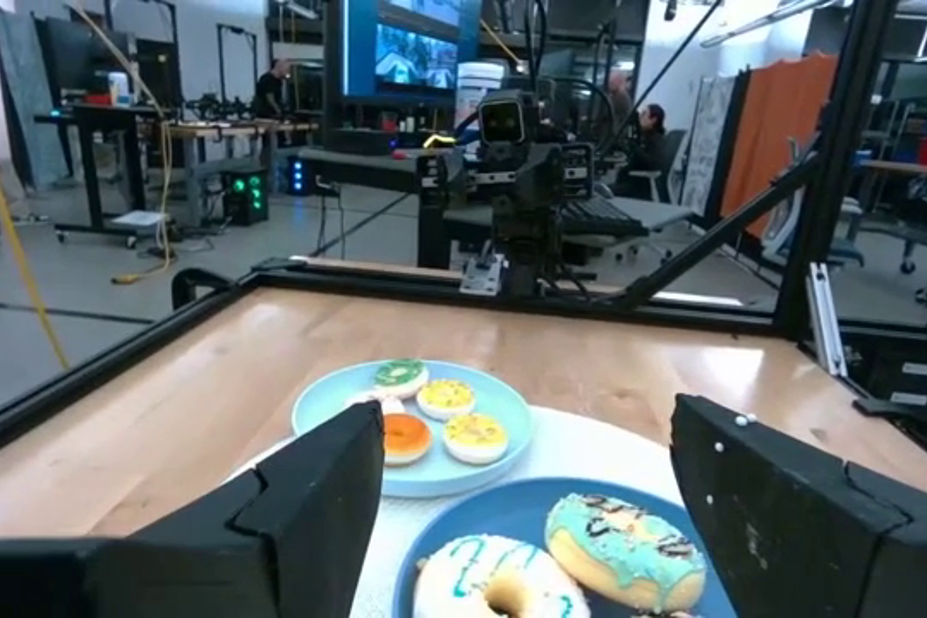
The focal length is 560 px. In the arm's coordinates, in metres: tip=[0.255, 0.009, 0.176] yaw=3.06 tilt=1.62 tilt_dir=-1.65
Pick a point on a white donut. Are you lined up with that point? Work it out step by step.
White donut: pixel (493, 575)
Where the gripper would land if it went straight down: below the picture
Error right in the picture ≈ 0.012 m
Error up in the picture ≈ 0.116 m
Picture right, in the arm's axes = (cos(yaw), sin(yaw)) = (cos(3.06), sin(3.06)) = (-0.997, 0.082)
Picture up, in the arm's axes = (-sin(yaw), cos(yaw)) = (-0.082, -0.997)
Move = error right × picture right + error up × picture up = 0.012 × (-0.997, 0.082) + 0.116 × (-0.082, -0.997) = (-0.021, -0.115) m
Target = tip + move = (0.255, 0.009) + (-0.021, -0.115) = (0.234, -0.106) m
Length of the move = √((-0.021)² + (-0.115)²) = 0.117 m
Lined up (within 0.02 m)? 0.117 ≥ 0.02, so no
